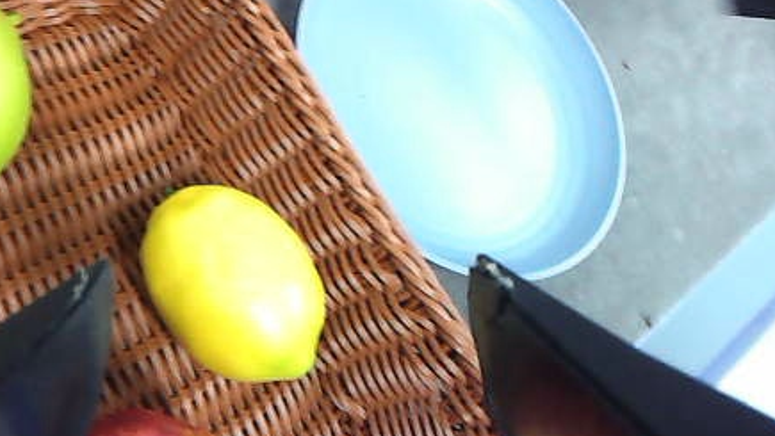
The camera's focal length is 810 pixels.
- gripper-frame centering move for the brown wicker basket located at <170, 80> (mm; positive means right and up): (-54, -35)
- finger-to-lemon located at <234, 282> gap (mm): 145
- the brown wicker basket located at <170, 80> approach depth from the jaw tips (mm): 222
